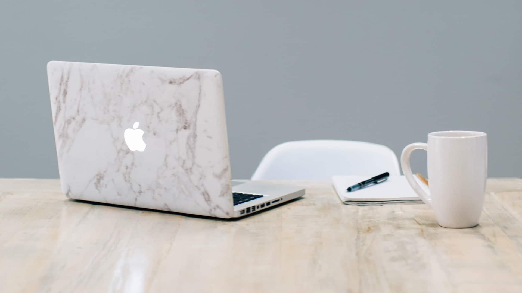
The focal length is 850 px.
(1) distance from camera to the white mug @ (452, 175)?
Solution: 1.28 m
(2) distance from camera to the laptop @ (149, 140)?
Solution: 1.39 m
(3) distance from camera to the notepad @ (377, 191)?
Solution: 1.51 m
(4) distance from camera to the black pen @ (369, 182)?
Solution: 1.56 m
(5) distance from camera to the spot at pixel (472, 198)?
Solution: 1.28 m
